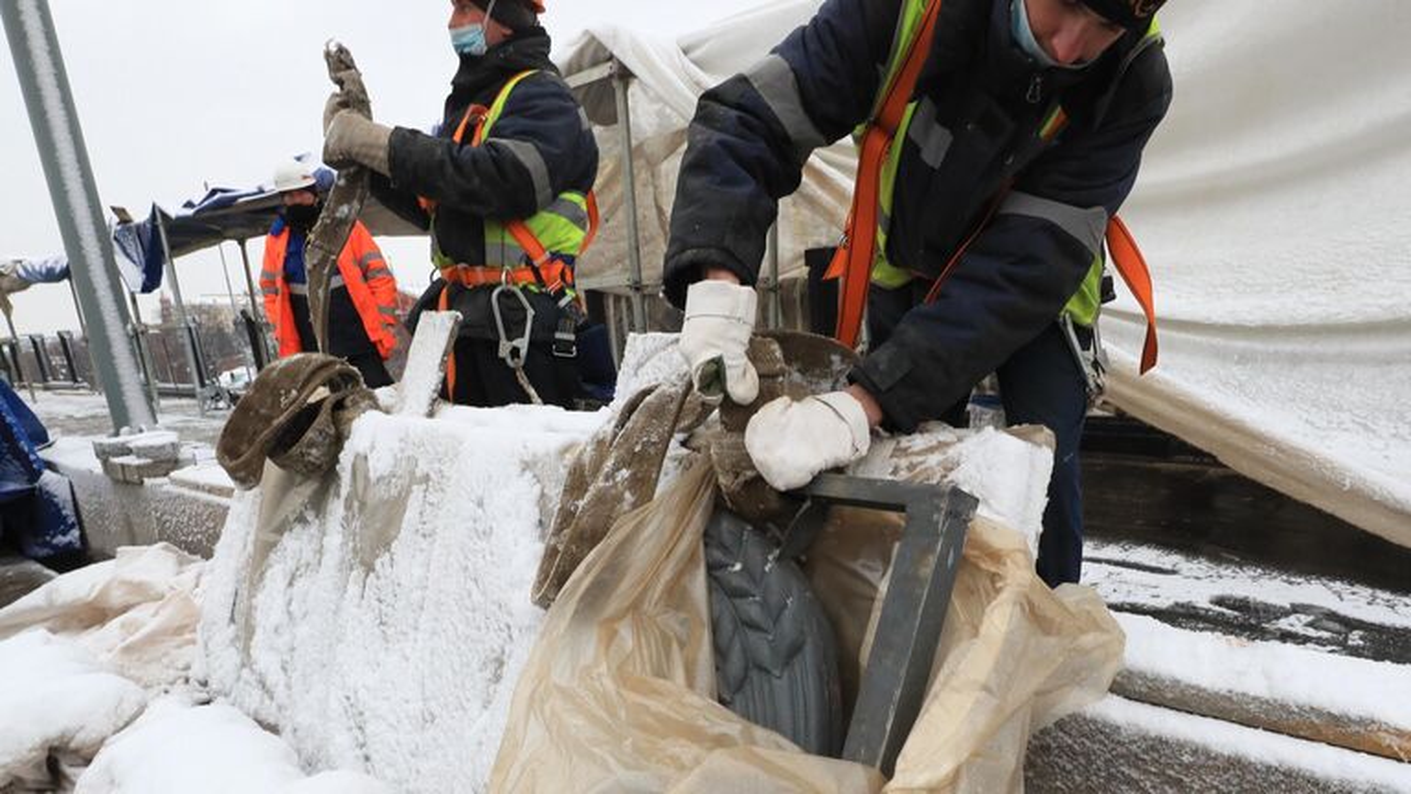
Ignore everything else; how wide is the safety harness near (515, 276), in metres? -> Approx. 0.40 m
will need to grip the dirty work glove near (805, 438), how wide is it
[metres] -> Approx. 0.12 m
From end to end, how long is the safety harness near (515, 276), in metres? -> Approx. 0.87 m
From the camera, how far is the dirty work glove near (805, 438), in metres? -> Approx. 1.22 m
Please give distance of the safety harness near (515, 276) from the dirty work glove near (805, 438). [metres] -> Approx. 1.32 m
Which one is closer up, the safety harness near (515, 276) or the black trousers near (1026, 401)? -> The black trousers
